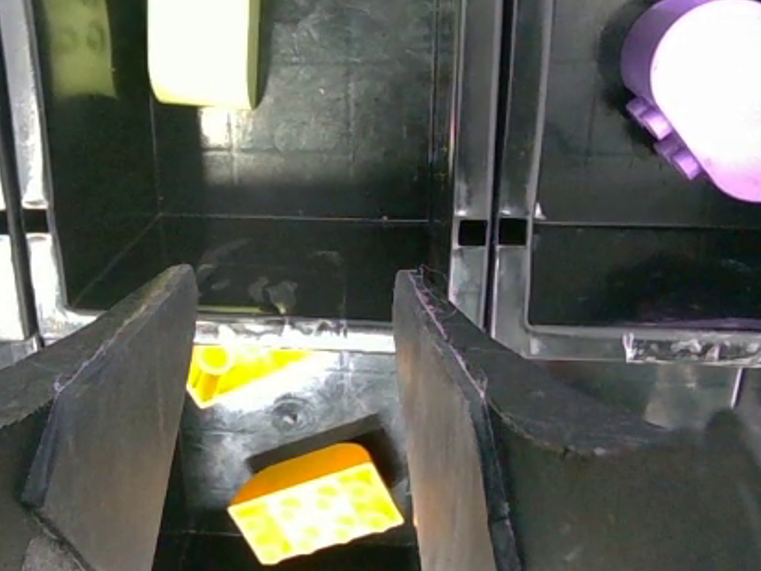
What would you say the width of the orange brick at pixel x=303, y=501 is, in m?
Around 0.037 m.
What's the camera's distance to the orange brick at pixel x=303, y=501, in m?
Around 0.284 m.
